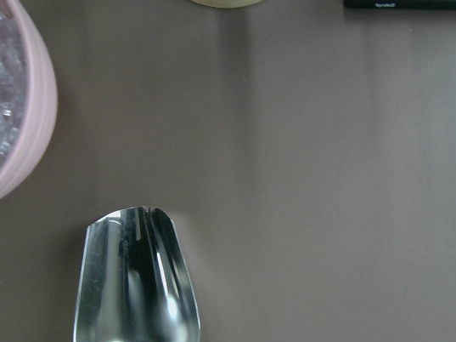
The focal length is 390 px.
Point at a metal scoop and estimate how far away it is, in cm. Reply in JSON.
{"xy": [137, 327], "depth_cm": 31.5}
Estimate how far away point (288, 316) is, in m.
0.34
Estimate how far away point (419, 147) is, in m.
0.34
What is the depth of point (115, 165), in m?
0.34
